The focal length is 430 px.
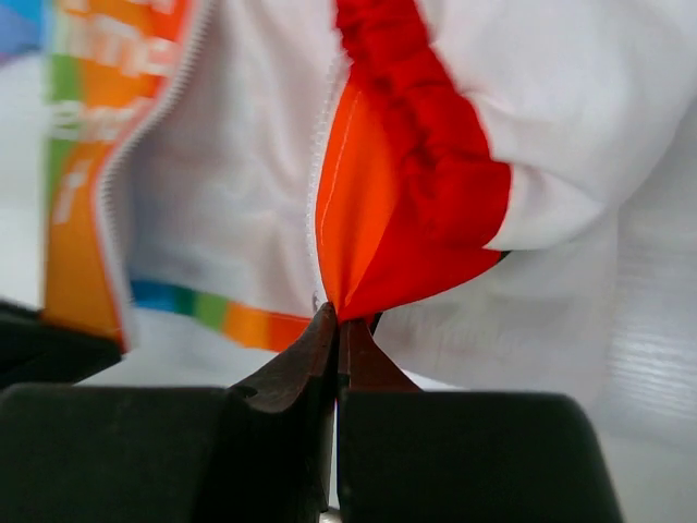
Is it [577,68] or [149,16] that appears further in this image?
[149,16]

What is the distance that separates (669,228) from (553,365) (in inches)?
3.10

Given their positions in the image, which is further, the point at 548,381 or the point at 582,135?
the point at 548,381

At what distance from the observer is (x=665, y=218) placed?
0.578ft

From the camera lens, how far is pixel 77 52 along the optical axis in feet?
0.770

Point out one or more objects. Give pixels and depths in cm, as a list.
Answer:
- pale zip teeth [142,125]: 23.3 cm

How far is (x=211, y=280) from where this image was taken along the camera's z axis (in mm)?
265

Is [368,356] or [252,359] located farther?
[252,359]

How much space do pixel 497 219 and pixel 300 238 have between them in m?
0.116

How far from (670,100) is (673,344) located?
10.2cm

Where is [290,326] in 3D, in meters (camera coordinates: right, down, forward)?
(-0.039, 0.039, 0.248)

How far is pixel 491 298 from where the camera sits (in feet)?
0.688

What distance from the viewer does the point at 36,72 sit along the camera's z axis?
0.284m

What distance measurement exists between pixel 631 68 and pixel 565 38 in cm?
2.6

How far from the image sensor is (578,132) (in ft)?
0.527

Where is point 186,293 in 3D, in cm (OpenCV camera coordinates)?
(-11.0, 2.3, 27.3)

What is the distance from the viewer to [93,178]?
229 mm

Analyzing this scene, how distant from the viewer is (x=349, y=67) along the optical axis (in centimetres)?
19.8
